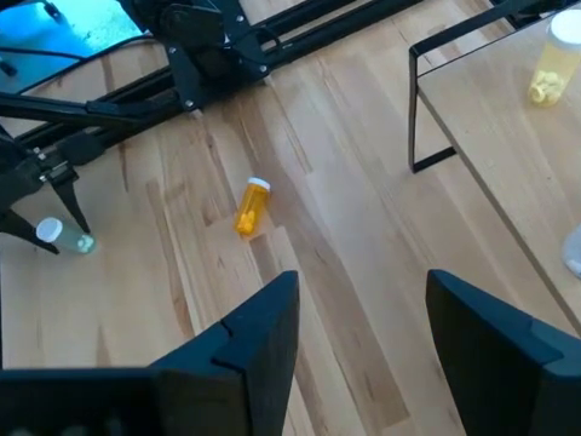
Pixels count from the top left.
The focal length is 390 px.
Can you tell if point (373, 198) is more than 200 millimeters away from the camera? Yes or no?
yes

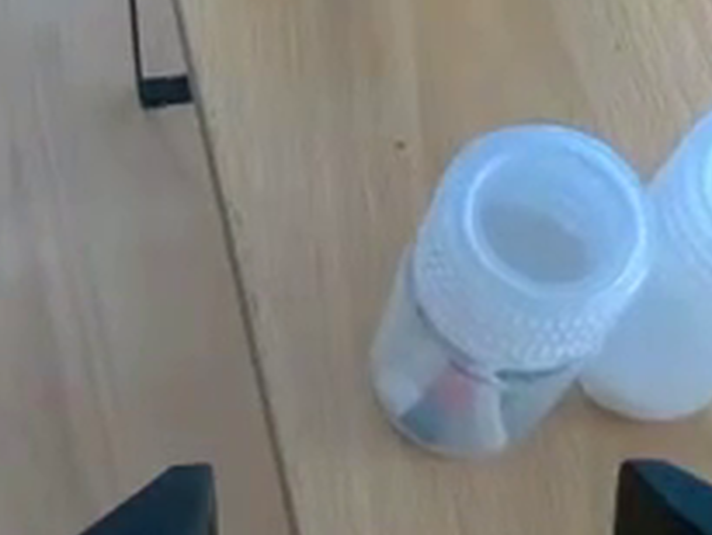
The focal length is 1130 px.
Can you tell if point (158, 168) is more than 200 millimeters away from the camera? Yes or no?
yes

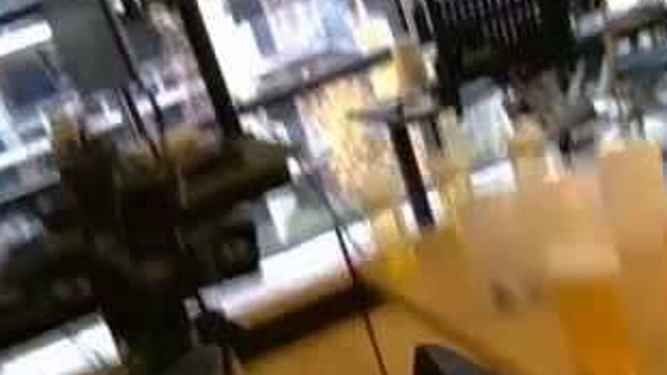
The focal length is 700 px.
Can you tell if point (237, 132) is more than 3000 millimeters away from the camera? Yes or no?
no

